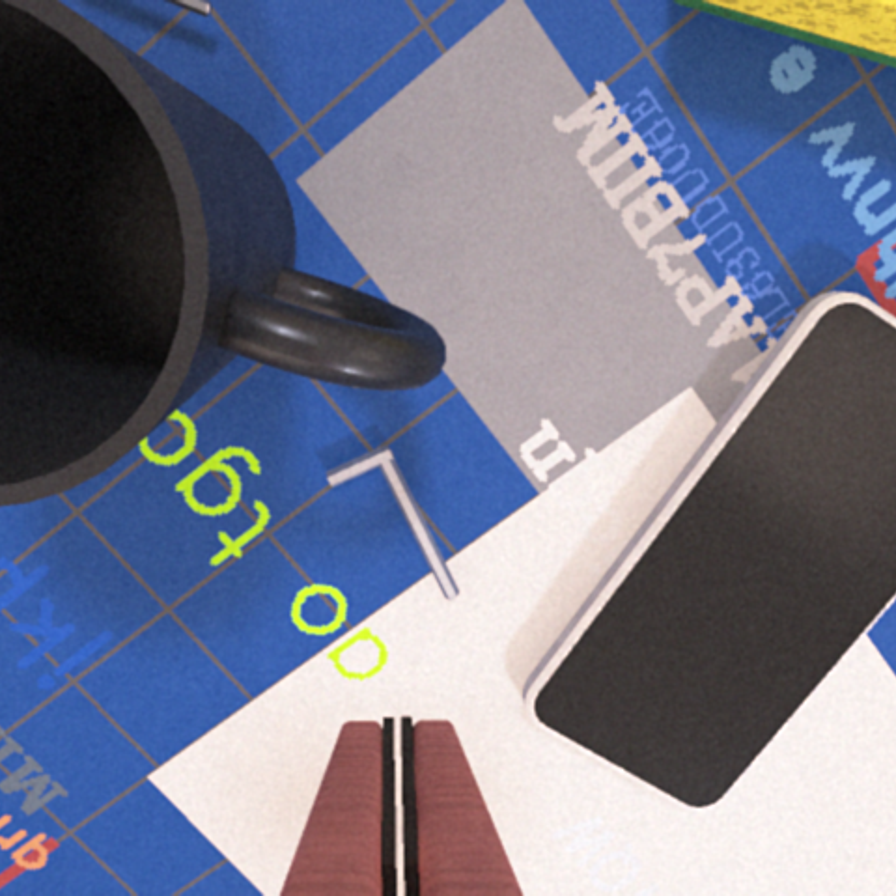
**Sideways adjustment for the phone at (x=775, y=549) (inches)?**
4 in to the right, more or less.

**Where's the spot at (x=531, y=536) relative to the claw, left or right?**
My answer: right.

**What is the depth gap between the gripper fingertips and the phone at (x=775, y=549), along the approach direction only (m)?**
0.10 m ahead.

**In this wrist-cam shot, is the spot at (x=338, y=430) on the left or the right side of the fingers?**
From what I can see, left.

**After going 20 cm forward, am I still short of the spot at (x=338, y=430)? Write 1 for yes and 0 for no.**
0

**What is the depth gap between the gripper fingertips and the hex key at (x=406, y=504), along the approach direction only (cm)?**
10 cm.

